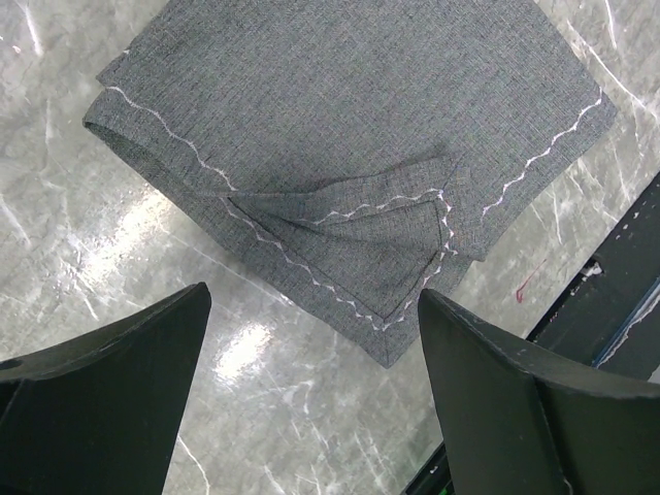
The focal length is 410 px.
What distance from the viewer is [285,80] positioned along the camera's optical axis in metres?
0.249

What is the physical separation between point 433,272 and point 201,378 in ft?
0.567

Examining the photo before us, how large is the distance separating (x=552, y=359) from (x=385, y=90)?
22.1 cm

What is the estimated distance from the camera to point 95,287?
0.237 meters

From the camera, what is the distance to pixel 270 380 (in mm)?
270

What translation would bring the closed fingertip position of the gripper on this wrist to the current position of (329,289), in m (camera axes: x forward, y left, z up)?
(0.121, -0.006, -0.008)

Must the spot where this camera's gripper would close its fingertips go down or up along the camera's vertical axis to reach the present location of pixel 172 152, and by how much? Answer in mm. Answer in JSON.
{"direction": "up", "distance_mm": 70}

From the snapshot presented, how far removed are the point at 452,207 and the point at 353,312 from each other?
0.314ft

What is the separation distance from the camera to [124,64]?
0.706 ft

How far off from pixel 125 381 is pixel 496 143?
0.910ft

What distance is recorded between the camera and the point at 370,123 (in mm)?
265

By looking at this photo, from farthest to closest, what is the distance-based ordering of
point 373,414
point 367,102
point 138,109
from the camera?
point 373,414 → point 367,102 → point 138,109

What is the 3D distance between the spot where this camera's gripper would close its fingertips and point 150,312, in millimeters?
57

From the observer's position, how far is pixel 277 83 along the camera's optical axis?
0.249 meters

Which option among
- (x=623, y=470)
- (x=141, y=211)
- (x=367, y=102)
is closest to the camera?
(x=623, y=470)

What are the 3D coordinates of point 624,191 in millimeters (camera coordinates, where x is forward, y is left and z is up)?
(325, -241, 48)

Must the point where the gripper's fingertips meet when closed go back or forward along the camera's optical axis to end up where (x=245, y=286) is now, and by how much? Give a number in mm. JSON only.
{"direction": "forward", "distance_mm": 110}

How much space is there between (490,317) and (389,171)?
0.453 feet

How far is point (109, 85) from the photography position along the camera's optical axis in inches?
8.16

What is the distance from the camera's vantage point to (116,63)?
218 millimetres

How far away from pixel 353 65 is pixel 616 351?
314 mm

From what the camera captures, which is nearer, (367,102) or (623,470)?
(623,470)

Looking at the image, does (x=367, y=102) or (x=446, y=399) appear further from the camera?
(x=367, y=102)

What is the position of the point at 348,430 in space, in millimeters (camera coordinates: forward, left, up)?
(289, -14, -130)

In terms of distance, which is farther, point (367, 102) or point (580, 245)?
point (580, 245)

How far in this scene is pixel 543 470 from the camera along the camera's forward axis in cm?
6.6

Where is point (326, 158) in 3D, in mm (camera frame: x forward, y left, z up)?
(261, 1, 59)
